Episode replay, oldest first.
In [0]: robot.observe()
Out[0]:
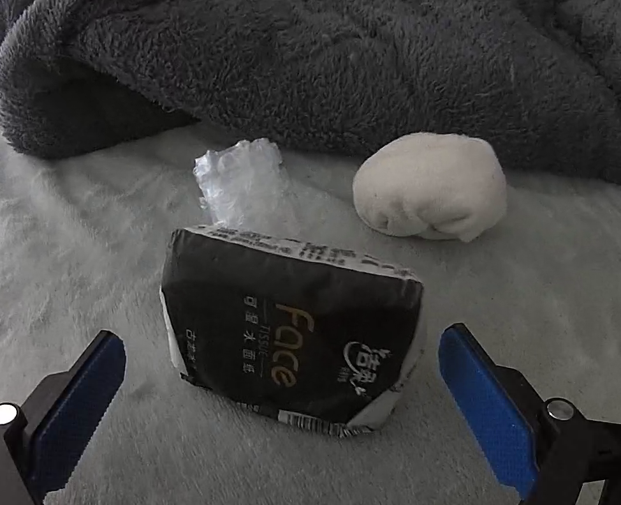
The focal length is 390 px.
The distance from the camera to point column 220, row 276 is 102mm.
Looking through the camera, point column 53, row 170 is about 217mm away.
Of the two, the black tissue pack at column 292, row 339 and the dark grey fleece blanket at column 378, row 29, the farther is the dark grey fleece blanket.
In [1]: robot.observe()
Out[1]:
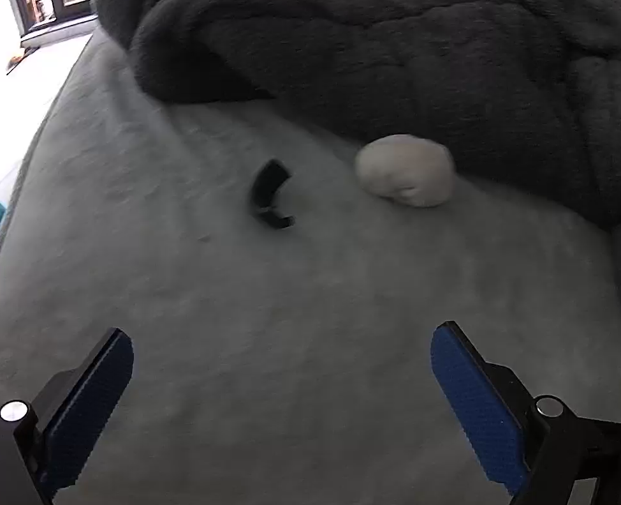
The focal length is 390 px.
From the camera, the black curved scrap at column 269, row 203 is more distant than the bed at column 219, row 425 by 105mm.
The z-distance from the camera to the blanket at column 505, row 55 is 281mm.
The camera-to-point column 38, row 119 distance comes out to 1112mm.
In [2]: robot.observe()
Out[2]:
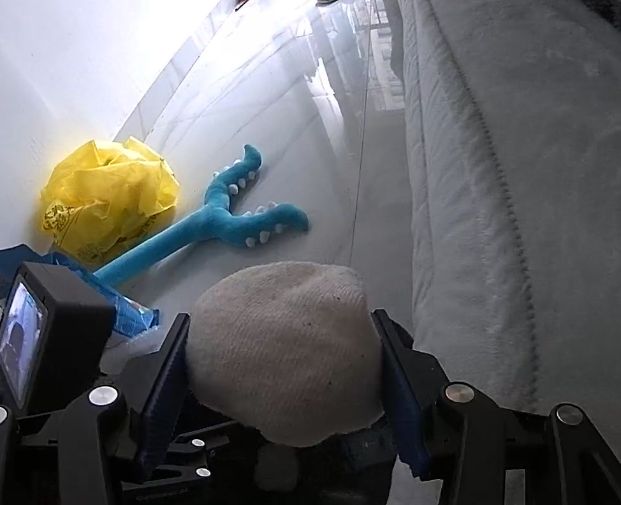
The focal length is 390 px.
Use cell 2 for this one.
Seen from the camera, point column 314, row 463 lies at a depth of 481mm.
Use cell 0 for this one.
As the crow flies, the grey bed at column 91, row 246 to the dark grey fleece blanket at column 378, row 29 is 198mm.
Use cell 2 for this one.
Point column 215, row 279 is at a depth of 731mm.
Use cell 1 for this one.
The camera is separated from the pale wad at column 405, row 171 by 245mm.
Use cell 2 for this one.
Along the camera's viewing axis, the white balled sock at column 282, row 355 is 96mm out.
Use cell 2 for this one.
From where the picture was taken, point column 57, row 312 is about 126mm away.
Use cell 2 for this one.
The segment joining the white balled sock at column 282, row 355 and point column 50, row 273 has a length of 134mm.
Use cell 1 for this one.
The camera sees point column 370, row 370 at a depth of 193mm.
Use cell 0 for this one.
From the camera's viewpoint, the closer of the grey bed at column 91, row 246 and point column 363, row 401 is point column 363, row 401.
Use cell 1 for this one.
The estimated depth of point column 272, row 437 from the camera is 165mm.
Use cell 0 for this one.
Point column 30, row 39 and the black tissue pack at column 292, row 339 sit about 219mm from each other.
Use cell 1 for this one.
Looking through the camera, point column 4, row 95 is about 1247mm away.
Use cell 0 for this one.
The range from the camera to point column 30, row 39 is 158mm.
